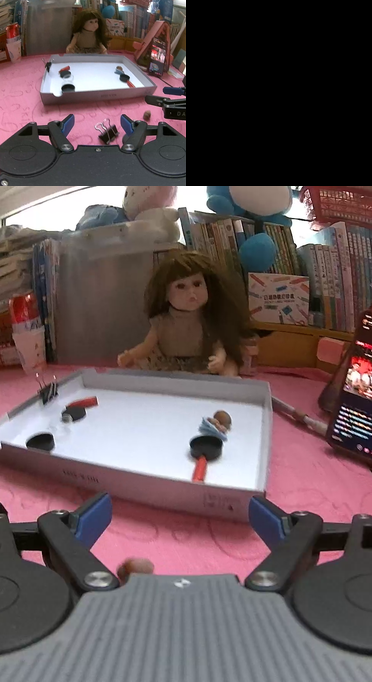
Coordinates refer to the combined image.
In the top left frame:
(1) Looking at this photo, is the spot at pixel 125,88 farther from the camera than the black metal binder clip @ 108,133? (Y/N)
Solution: Y
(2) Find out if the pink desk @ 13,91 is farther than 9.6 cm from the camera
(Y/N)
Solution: Y
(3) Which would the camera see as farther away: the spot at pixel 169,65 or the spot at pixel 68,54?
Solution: the spot at pixel 169,65
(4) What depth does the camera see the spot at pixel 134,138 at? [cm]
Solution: 7 cm
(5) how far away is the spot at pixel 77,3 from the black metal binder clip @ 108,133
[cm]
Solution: 58 cm
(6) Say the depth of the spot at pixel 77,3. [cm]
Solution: 40 cm
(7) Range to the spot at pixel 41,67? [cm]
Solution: 35 cm
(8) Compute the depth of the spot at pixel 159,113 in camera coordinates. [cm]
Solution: 23 cm
